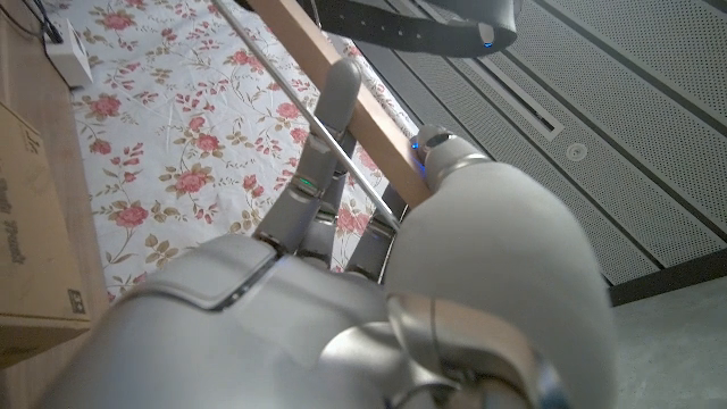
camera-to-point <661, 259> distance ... 100.3 centimetres
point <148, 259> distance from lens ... 46.6 centimetres
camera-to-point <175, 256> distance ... 48.1 centimetres
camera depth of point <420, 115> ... 172.5 centimetres
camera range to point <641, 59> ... 88.0 centimetres
